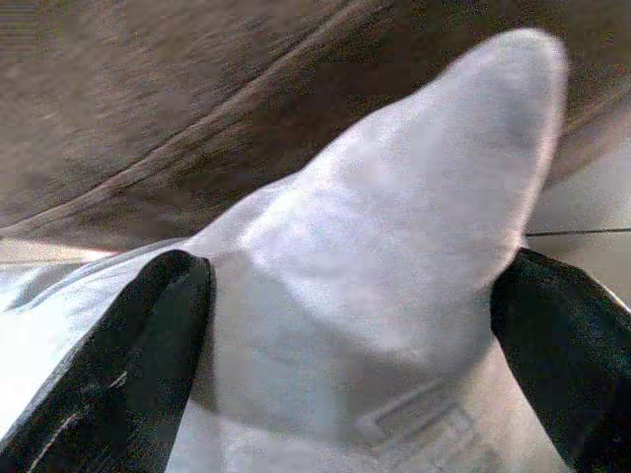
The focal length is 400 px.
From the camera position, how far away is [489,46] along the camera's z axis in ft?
0.241

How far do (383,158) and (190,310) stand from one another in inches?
2.15

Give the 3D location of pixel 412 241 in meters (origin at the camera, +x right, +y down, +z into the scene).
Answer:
(0.020, 0.002, 0.081)

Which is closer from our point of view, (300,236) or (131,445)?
(131,445)

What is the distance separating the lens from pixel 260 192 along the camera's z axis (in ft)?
0.351

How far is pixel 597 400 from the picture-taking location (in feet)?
0.212

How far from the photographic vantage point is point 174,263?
9.3 cm

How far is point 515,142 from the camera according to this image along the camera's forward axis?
0.240ft

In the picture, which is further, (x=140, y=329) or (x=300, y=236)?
(x=300, y=236)

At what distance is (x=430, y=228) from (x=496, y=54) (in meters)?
0.033

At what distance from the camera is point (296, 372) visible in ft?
0.301

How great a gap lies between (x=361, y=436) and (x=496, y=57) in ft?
0.278

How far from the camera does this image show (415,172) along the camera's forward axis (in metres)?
0.078

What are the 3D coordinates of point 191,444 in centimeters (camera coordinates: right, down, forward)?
(-2.9, 5.0, 9.4)

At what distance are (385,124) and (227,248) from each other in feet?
0.162

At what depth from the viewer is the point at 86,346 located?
0.063 meters

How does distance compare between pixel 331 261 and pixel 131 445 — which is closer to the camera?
pixel 131 445

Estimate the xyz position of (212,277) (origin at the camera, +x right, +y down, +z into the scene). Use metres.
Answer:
(-0.026, 0.011, 0.101)

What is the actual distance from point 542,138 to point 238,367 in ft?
0.263

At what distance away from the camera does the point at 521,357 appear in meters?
0.083

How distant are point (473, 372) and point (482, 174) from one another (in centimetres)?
4.9
